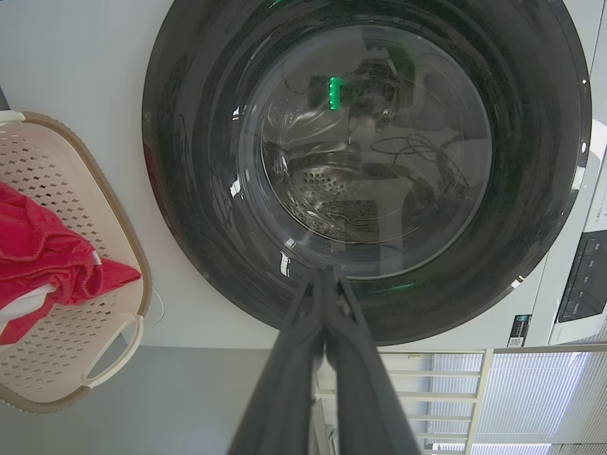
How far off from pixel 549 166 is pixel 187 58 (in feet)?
1.162

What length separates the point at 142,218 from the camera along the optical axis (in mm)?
426

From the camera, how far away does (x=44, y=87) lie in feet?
1.198

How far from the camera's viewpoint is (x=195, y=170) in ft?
1.149

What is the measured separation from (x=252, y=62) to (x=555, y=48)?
27.0 cm

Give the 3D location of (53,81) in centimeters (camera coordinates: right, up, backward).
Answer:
(-27.9, 16.3, -36.0)

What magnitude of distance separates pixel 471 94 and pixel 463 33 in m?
0.057

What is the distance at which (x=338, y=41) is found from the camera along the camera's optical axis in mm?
297

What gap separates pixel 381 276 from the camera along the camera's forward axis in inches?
15.43

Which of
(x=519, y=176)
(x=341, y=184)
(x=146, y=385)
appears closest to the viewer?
(x=519, y=176)

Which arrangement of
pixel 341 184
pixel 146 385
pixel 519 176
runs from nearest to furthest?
pixel 519 176 < pixel 341 184 < pixel 146 385

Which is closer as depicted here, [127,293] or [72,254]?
[72,254]

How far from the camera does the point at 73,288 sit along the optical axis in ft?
1.143

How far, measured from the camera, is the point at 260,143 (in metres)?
0.368

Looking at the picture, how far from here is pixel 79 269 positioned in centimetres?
34.7

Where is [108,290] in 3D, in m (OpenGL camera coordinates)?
(-0.254, -0.083, -0.431)

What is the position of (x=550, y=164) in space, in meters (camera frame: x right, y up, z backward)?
(0.233, 0.059, -0.270)

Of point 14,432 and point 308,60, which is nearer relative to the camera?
point 308,60

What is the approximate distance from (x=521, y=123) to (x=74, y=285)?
48.2 cm

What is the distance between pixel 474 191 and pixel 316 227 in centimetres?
19.2

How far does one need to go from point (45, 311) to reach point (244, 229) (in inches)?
9.00

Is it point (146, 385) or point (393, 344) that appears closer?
point (393, 344)

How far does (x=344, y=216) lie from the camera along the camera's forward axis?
39.0 cm
